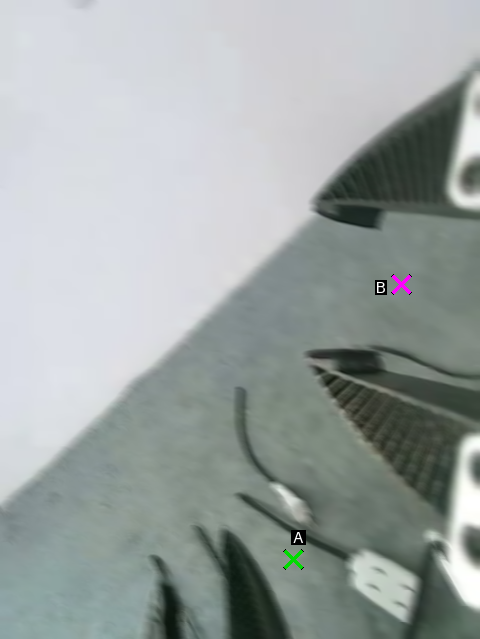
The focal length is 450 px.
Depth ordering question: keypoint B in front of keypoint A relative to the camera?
Nope
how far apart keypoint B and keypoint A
10.8 inches
